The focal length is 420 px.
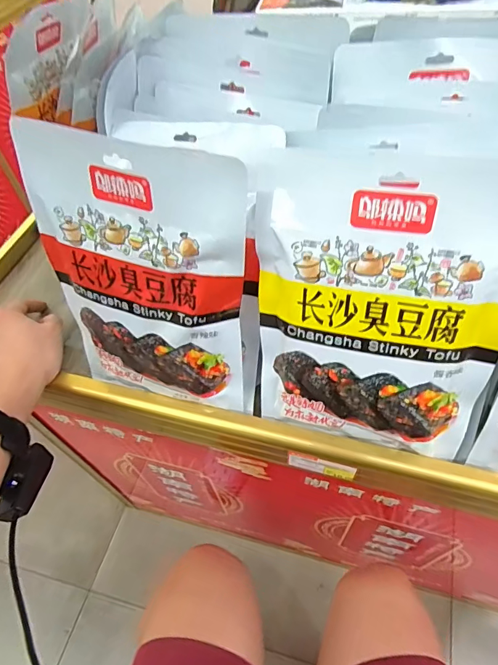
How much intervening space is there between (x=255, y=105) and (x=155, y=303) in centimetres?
22.3

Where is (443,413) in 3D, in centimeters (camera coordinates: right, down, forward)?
(16.4, 6.8, 34.6)

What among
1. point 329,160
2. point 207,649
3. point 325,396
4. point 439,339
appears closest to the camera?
point 439,339

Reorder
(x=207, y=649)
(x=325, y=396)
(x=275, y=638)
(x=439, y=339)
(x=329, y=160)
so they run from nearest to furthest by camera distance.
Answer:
(x=439, y=339)
(x=329, y=160)
(x=325, y=396)
(x=207, y=649)
(x=275, y=638)

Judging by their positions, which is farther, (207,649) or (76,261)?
(207,649)

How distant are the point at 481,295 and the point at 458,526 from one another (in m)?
0.951

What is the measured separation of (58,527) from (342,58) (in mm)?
1109

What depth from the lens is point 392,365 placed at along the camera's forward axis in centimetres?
32.1

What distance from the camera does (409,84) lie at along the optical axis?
14.98 inches

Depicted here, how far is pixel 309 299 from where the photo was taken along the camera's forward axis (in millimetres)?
315

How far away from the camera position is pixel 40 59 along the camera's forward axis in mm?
511

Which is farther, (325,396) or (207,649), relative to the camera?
(207,649)

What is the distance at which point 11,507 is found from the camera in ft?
1.255

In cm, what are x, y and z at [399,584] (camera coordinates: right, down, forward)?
(18.3, 30.6, 49.4)

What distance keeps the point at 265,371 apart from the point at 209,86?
280 millimetres

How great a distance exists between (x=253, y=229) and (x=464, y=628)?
1089 millimetres

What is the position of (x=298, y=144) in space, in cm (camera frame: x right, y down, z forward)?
(4.0, -15.1, 34.3)

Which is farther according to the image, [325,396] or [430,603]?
[430,603]

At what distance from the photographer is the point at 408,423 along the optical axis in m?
0.353

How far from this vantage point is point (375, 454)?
401 mm

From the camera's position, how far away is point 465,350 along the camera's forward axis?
11.91 inches

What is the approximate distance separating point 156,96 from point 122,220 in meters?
0.185

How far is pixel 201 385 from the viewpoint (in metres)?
0.407
